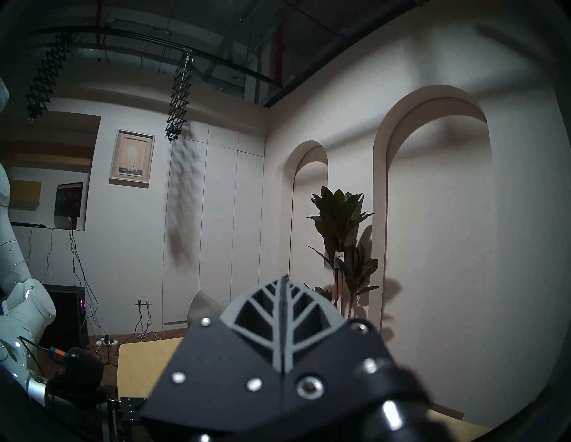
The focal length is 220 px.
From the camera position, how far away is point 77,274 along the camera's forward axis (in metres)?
1.829

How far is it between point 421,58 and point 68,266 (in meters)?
3.550

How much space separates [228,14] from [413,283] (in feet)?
11.154

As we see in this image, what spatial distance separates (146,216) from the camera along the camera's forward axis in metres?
2.222

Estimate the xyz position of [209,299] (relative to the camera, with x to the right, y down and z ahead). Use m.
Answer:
(-0.857, 0.912, 2.509)

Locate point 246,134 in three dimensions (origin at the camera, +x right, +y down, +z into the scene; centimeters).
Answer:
(-49.2, -120.0, 291.1)

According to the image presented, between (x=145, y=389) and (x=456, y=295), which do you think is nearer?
(x=145, y=389)

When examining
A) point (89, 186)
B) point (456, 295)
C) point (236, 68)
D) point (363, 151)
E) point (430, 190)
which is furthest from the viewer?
point (236, 68)

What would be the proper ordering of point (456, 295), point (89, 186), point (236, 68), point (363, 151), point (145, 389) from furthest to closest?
point (236, 68) > point (89, 186) > point (363, 151) > point (456, 295) > point (145, 389)

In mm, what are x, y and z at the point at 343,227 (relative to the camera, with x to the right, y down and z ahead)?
(460, 45, 1630)

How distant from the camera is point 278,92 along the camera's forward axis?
2816 millimetres

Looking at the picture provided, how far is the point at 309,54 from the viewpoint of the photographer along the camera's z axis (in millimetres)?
2487

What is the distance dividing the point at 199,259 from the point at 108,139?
1643 millimetres

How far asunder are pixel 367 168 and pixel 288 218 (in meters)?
1.280

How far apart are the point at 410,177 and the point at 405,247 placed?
53.1 centimetres

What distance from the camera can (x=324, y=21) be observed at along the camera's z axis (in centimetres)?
191.9

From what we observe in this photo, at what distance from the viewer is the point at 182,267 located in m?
2.398

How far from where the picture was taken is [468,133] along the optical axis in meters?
1.216

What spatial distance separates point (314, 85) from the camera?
230.1 cm

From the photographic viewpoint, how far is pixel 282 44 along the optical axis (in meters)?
2.563

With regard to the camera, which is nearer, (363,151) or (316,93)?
(363,151)

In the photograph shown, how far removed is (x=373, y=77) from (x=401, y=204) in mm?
1084

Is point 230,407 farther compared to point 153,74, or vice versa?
point 153,74
